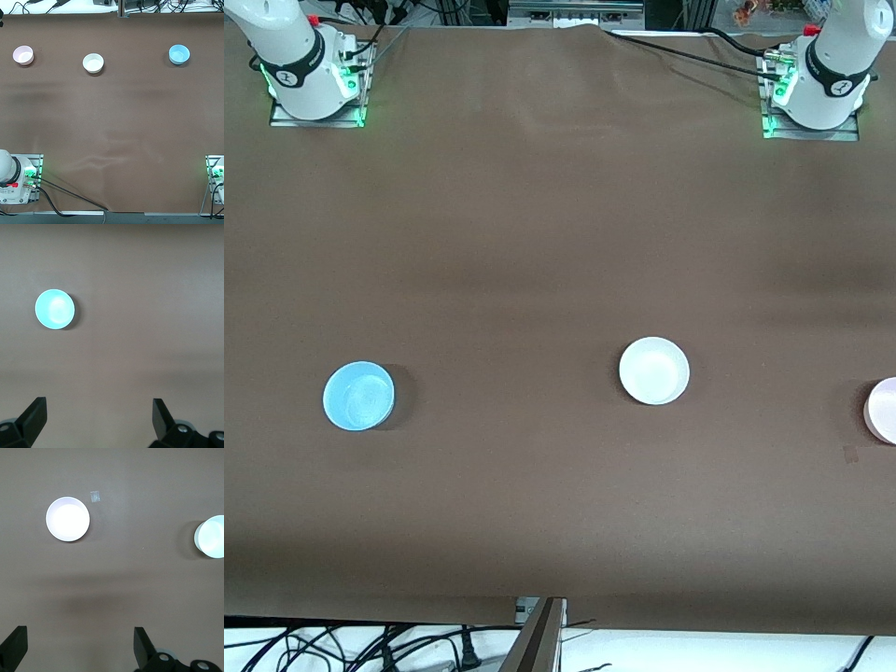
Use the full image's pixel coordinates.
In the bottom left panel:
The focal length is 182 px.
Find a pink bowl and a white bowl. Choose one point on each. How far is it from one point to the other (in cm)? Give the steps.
Pink bowl: pixel (67, 519), depth ≈ 52.9 cm
White bowl: pixel (217, 537), depth ≈ 53.3 cm
Difference in the image plane ≈ 44.6 cm
Depth difference = 53.3 - 52.9 = 0.4 cm
Straight-line distance = √(difference in the image plane² + depth difference²) = √(44.6² + 0.4²) = 44.6 cm
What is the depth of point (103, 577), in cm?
56.2
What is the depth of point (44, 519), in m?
0.531
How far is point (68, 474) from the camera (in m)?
0.508
